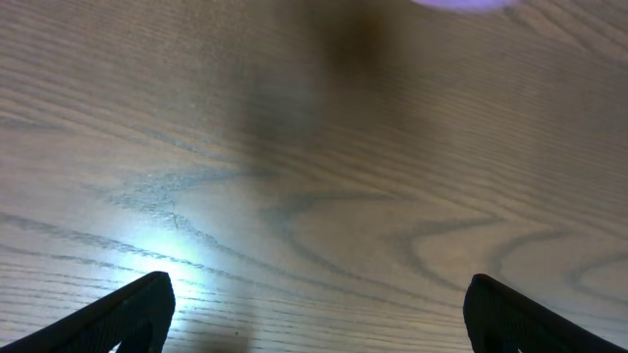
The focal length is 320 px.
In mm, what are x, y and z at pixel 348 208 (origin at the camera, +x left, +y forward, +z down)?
(-27, 262, 25)

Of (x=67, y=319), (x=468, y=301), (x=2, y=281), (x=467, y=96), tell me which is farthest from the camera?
(x=467, y=96)

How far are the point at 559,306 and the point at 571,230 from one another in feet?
0.25

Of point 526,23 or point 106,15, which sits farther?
point 526,23

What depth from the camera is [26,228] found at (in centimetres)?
21.3

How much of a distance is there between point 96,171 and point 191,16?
0.13m

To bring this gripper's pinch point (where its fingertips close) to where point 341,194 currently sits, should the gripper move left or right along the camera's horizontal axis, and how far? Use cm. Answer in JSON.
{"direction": "right", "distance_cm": 2.2}

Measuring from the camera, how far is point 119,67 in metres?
0.22

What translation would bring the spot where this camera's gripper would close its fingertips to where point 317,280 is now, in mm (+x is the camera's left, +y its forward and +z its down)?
(-2, 163, 50)

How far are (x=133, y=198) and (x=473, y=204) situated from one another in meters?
0.28

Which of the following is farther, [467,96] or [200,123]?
[467,96]

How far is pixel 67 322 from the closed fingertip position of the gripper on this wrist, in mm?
59

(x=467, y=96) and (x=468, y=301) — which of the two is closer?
(x=468, y=301)

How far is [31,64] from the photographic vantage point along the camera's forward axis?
0.21m

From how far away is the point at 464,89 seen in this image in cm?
28.3

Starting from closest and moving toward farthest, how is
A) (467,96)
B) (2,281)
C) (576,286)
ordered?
(2,281)
(467,96)
(576,286)

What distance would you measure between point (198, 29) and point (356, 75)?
0.410 ft

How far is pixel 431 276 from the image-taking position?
0.923 ft

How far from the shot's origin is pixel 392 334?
27.5cm

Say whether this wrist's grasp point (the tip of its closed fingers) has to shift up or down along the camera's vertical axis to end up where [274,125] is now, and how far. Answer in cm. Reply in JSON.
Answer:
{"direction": "up", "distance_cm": 7.4}

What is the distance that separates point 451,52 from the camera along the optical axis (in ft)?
0.92

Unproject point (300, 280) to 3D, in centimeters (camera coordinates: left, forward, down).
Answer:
(1.2, 25.6, 8.3)

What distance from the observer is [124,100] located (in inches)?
8.78

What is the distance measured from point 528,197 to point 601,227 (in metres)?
0.10

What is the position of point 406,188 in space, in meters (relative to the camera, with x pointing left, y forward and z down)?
(-0.077, 0.273, 0.010)

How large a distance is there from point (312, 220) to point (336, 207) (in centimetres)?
2.2

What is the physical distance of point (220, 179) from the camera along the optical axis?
0.24m
